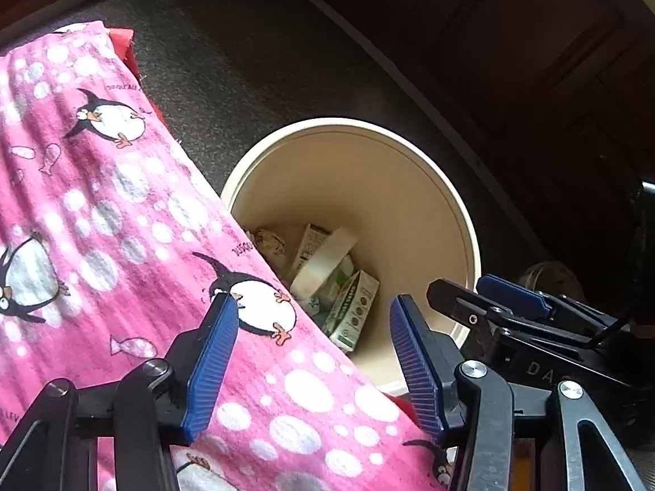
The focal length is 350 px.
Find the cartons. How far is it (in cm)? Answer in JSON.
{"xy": [352, 308], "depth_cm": 46.2}
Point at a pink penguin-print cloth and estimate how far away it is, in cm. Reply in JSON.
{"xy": [36, 212], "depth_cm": 15.0}
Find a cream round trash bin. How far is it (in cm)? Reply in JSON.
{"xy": [465, 240], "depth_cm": 35.3}
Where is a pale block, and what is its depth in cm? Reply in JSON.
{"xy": [327, 260], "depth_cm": 48.6}
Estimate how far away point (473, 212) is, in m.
0.952
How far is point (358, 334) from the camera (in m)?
0.446
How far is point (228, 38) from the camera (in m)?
0.953
